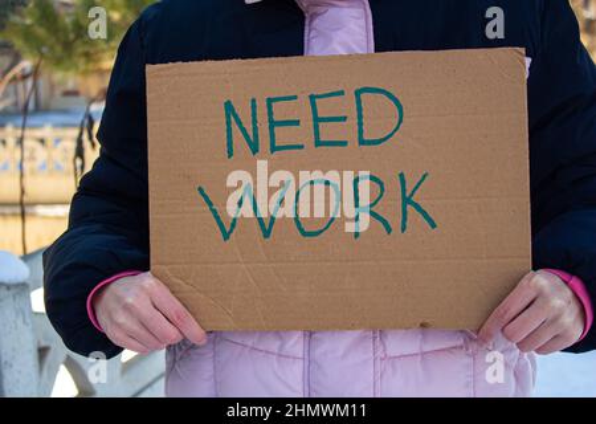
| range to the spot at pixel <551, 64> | 124 cm |
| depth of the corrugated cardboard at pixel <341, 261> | 121 cm |
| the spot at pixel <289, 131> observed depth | 120 cm |
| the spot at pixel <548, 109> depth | 123 cm |
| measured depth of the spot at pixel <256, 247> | 121 cm |
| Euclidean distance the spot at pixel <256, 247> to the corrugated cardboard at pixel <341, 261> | 10 cm |
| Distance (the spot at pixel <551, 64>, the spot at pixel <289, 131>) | 31 cm |
